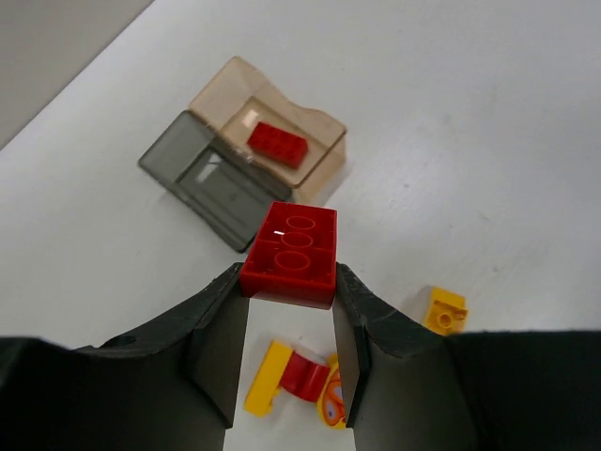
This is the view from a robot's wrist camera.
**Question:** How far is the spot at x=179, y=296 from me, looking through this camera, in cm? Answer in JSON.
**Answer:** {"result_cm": 41.0}

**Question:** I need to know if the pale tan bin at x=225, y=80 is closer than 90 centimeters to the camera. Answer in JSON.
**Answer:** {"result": true}

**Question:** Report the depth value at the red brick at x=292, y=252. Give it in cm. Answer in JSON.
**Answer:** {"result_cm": 13.5}

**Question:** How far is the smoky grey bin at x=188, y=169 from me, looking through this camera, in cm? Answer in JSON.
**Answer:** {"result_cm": 44.7}

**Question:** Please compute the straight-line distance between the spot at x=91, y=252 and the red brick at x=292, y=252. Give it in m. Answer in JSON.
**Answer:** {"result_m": 0.397}

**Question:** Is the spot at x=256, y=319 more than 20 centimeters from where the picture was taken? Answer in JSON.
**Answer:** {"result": true}

